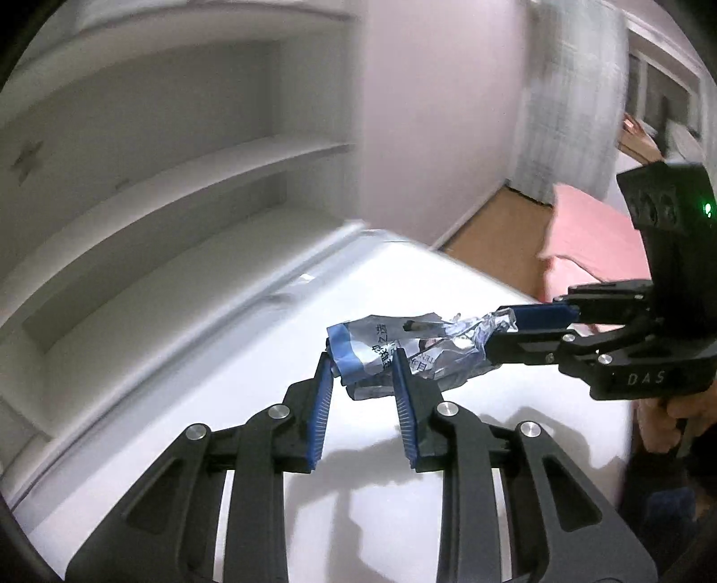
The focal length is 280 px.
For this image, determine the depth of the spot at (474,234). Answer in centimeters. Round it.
About 171 centimeters.
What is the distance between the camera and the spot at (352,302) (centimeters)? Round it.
About 28 centimeters.
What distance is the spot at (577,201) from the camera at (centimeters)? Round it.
About 133 centimeters.
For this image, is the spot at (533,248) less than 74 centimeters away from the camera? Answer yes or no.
No.
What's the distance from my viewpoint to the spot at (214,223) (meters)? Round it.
About 0.37 meters.
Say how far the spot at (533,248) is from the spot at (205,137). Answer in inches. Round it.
About 78 inches.
